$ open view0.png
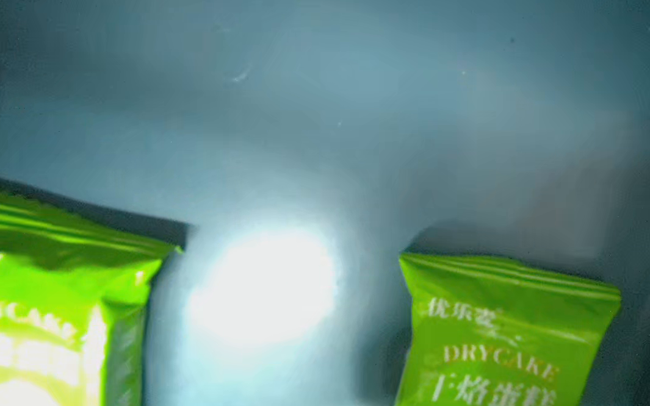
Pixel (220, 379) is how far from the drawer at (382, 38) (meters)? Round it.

0.10 m

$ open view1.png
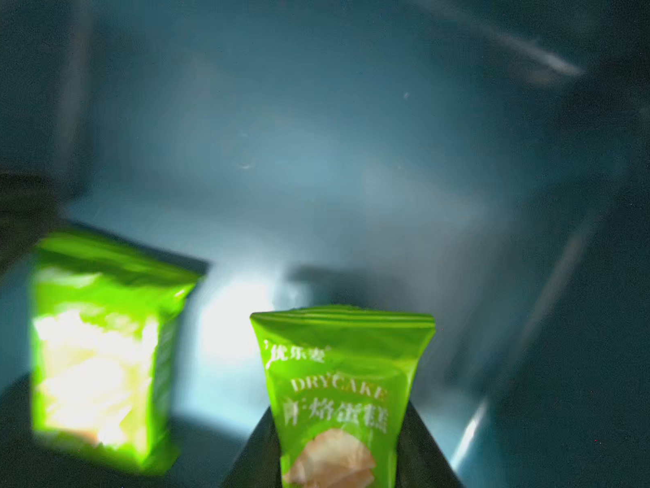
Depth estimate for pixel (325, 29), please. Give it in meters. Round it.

0.09 m

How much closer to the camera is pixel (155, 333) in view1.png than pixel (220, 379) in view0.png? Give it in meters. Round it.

0.02 m

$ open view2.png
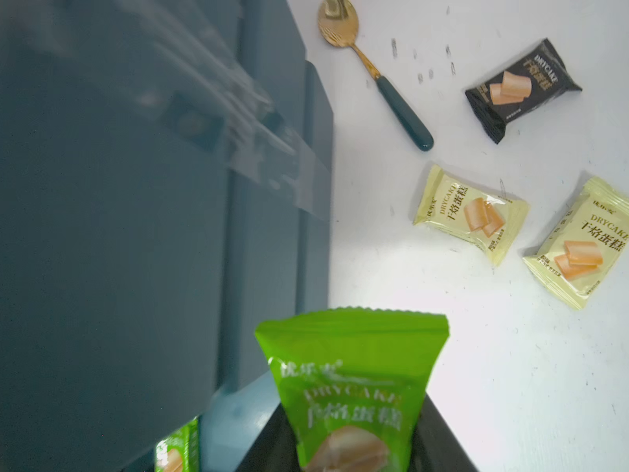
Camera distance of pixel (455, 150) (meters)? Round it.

0.25 m

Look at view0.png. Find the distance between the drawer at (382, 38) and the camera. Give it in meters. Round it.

0.10 m

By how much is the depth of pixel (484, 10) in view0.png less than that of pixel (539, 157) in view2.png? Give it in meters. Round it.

0.14 m

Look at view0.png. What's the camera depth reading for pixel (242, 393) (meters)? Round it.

0.12 m

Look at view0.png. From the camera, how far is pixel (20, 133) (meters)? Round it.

0.11 m

